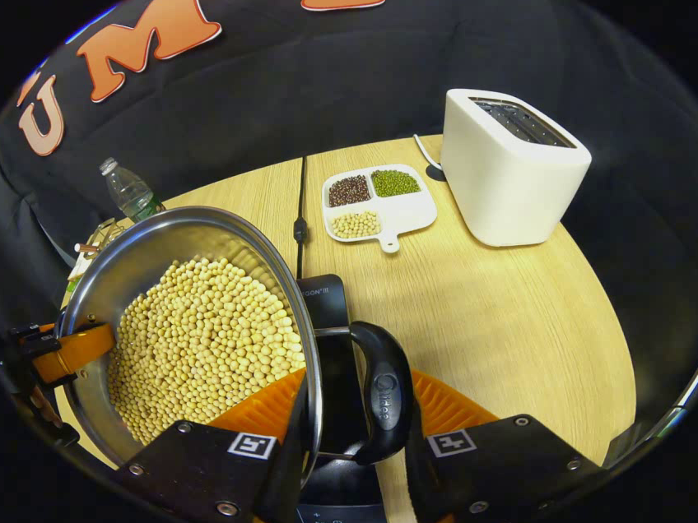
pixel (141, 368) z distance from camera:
6.3 in.
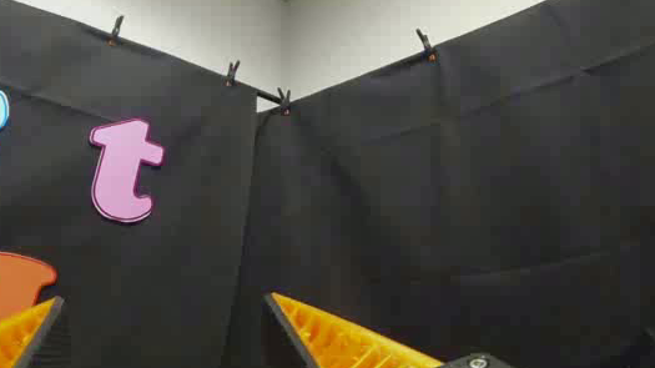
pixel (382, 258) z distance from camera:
27.8 in.
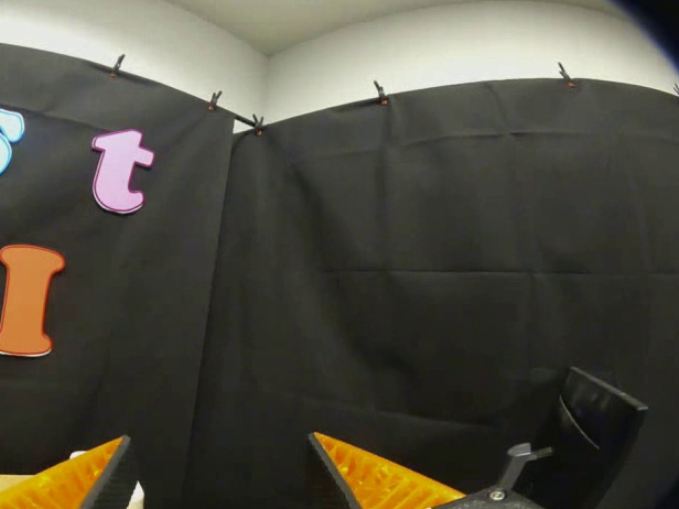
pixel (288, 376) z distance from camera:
29.2 in.
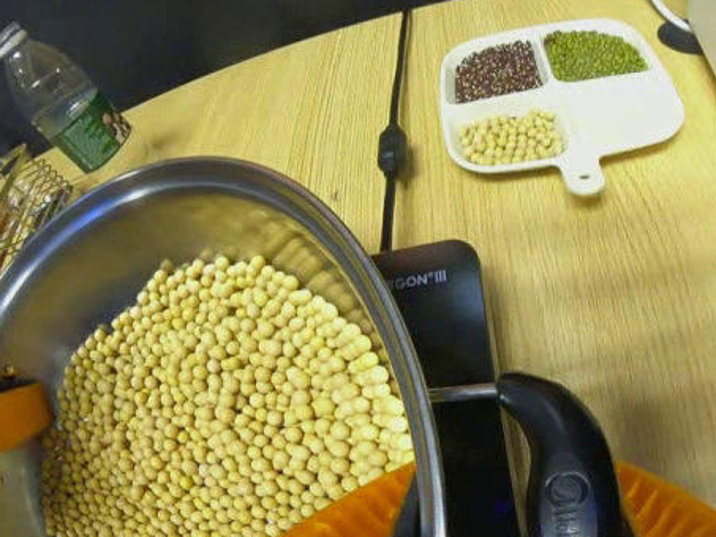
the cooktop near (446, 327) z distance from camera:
7.0 in.
